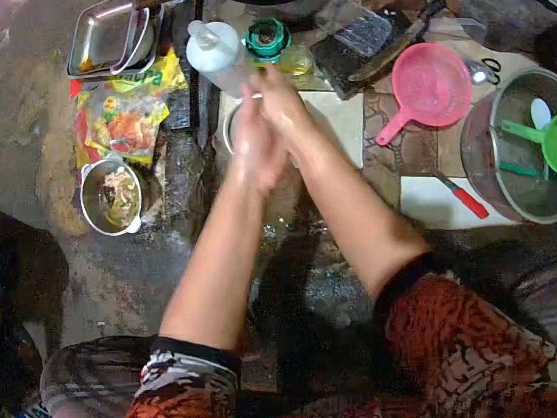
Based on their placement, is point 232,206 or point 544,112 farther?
point 544,112

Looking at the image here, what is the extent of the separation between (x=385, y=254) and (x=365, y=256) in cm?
2.3

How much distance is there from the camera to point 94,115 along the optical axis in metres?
0.682

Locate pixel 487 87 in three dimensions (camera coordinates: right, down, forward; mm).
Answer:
(550, -308, 636)

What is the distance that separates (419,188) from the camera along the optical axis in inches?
29.94

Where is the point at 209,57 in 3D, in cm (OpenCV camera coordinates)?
(-12.9, -27.1, 50.8)

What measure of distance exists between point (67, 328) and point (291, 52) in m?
1.037

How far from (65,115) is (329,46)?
75.8 cm

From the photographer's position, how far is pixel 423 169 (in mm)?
714

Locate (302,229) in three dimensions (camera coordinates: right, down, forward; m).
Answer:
(0.061, 0.051, 0.782)

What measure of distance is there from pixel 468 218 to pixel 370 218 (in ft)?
1.729

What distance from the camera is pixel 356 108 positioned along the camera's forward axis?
730 millimetres

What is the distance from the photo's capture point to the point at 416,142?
70.8 centimetres

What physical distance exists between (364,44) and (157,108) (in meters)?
0.520

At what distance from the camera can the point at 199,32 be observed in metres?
0.454

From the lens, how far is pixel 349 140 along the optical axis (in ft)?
2.414

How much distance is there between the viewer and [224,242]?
0.365 meters

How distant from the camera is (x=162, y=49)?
653 mm

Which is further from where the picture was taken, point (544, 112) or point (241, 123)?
point (544, 112)

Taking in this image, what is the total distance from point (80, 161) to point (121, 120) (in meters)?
0.184
